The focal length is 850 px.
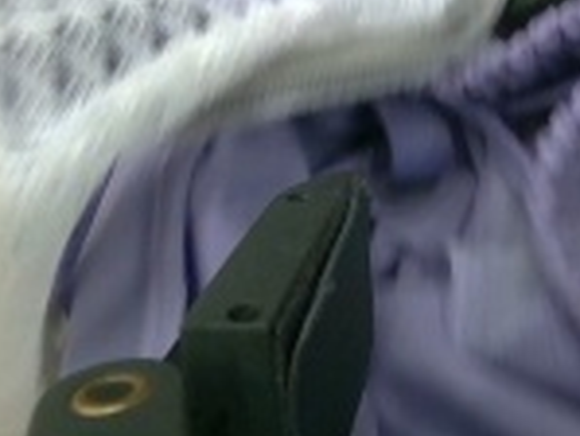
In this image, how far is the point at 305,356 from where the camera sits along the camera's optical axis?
0.247ft

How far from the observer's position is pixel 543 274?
0.131 m

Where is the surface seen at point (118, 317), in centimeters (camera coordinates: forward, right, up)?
(13.7, -2.4, -1.5)

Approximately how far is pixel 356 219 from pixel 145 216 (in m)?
0.057

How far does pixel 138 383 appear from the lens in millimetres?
72

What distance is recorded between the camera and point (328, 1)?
13.2 cm

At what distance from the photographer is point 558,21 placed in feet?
0.451

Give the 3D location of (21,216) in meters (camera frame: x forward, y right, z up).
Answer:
(0.143, -0.040, 0.001)

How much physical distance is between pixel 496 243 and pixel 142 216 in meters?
0.057

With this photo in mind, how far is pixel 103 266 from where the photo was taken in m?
0.138

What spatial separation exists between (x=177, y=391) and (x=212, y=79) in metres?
0.070

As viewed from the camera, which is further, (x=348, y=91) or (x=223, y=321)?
(x=348, y=91)

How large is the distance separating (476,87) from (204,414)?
88 mm

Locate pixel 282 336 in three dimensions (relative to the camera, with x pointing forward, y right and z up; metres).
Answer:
(0.073, 0.000, -0.010)

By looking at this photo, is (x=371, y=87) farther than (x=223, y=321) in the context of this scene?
Yes

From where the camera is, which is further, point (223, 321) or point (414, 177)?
point (414, 177)

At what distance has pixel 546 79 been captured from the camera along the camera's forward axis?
141 mm

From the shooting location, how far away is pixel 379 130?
157mm

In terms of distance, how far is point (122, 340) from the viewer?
0.135 m

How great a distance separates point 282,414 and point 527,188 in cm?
7.7
